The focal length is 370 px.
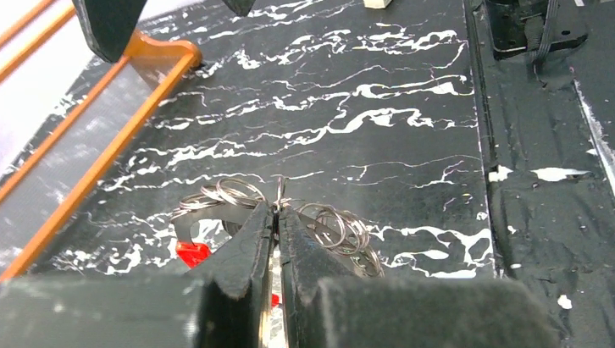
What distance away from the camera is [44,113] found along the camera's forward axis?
648 mm

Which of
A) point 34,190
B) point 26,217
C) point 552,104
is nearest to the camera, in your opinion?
point 552,104

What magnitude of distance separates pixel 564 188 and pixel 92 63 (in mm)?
797

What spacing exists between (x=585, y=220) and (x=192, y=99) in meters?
0.437

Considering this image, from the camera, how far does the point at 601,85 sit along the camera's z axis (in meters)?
0.291

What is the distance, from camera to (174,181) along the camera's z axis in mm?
404

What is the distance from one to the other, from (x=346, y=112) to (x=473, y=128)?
119mm

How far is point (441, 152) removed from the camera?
0.307 m

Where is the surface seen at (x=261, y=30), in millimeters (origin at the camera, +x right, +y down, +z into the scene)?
(-69, -213, 536)

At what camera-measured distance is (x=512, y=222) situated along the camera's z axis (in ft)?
0.850

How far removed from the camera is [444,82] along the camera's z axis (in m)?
0.351

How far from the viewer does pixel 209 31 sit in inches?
23.52

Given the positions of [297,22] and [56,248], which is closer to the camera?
[56,248]

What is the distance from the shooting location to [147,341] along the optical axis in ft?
0.096

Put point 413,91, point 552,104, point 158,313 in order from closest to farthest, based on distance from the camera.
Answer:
1. point 158,313
2. point 552,104
3. point 413,91

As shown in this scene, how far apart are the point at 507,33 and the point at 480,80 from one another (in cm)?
5.7

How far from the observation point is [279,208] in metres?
0.137

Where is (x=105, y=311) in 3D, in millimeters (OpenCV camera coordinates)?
(-17, 12, 30)

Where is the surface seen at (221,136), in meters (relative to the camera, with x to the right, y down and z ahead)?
(-0.101, -0.043, 0.422)

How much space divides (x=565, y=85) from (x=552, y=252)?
5.80 inches

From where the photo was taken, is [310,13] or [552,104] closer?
[552,104]

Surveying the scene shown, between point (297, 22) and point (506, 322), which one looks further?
point (297, 22)

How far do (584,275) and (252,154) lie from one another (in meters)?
0.284
